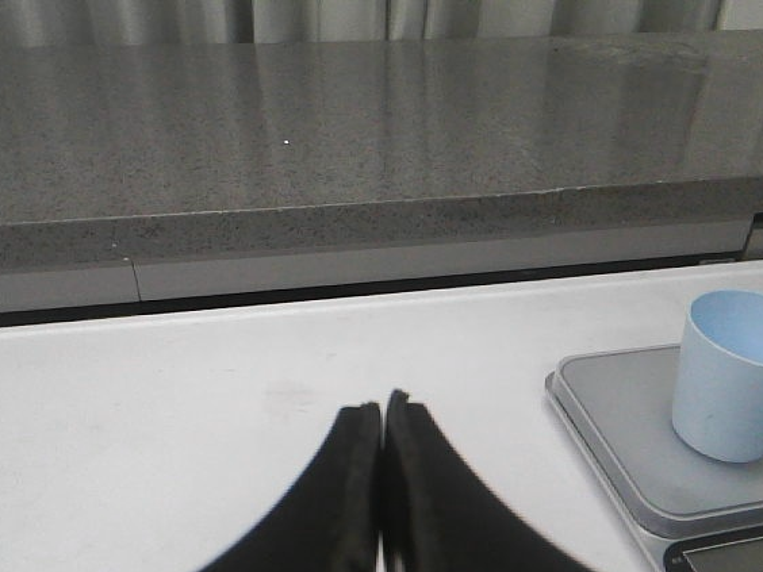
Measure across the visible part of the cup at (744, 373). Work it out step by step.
Actual size ≈ 10.0 cm
Opposite edges: (731, 461), (758, 292)
Size in the image = √((758 − 731)² + (461 − 292)²) = 171 px
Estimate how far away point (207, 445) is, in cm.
45.4
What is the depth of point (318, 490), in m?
0.089
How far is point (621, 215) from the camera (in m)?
0.612
